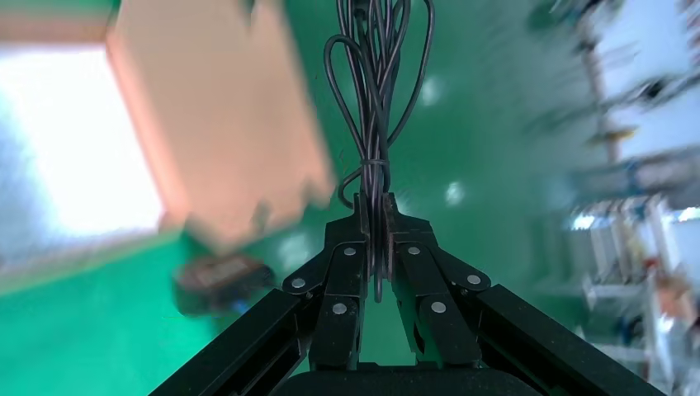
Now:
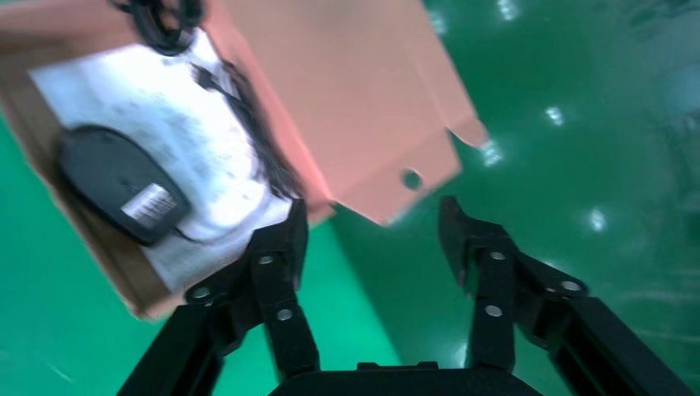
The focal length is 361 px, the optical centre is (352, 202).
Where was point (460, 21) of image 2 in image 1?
[334, 125]
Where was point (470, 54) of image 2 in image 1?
[338, 152]
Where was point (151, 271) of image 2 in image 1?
out of view
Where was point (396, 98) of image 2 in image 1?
[260, 179]
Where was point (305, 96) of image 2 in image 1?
[178, 166]
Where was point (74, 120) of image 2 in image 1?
out of view
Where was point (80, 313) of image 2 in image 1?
out of view
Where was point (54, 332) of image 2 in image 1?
out of view
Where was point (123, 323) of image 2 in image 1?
out of view
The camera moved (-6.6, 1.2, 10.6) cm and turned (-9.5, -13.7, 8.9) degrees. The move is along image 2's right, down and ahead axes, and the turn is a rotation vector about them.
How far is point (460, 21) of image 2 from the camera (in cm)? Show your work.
Match in image 1: (334, 125)
Lens distortion: small
Corrected for the turn = (334, 125) rotated by (9.5, 13.7, -8.9) degrees = (405, 55)
Shift in x = 405 − 460 = -55 px
Pixels from centre = 405 − 352 = 53 px
Depth = (focal length × move right − pixels from centre × move ahead) ÷ shift = (361 × (-6.6) − 53 × 10.6) ÷ (-55) = (-2382.6 − 561.8) ÷ (-55) = -2944.4 ÷ (-55) = 53.5 cm
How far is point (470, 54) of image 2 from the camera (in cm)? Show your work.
Match in image 1: (338, 152)
Lens distortion: small
Corrected for the turn = (338, 152) rotated by (9.5, 13.7, -8.9) degrees = (413, 84)
Shift in x = 413 − 470 = -57 px
Pixels from centre = 413 − 352 = 61 px
Depth = (focal length × move right − pixels from centre × move ahead) ÷ shift = (361 × (-6.6) − 61 × 10.6) ÷ (-57) = (-2382.6 − 646.6) ÷ (-57) = -3029.2 ÷ (-57) = 53.1 cm
